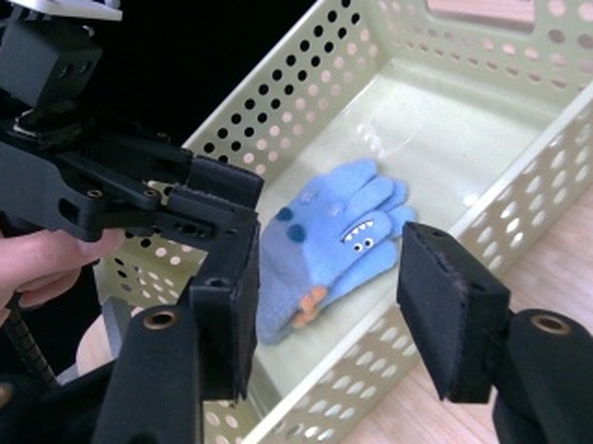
Input: Identify the one closer to the camera: the glove @ x=334, y=241 or pixel x=193, y=217.
Output: pixel x=193, y=217
Input: Quick one: depth of pixel x=592, y=176 in centimeters? Round it. Just the number.
Output: 21
Input: How far away does pixel x=549, y=158 sit from the point where this was shot in centimeters? Round it. Just the number.
Output: 17
Input: I need the actual distance from pixel x=549, y=158 to the glove @ x=334, y=241, not the on-screen one. (in centimeters) Round it. Just the number.
Output: 13
Input: distance pixel x=486, y=23 and pixel x=579, y=176
(in centimeters) Round it. Just the number.
Output: 11
Input: Is the distance from the camera to pixel x=486, y=23 smaller than the distance from the camera to pixel x=592, y=308? (Y/N)
Output: N
Input: If you stretched a string from pixel x=115, y=185 straight to pixel x=592, y=308, how long would it be in centimeters? Round it. Just the number.
Output: 22
Input: between pixel x=579, y=176 and pixel x=115, y=185 which is further from camera
Output: pixel x=579, y=176
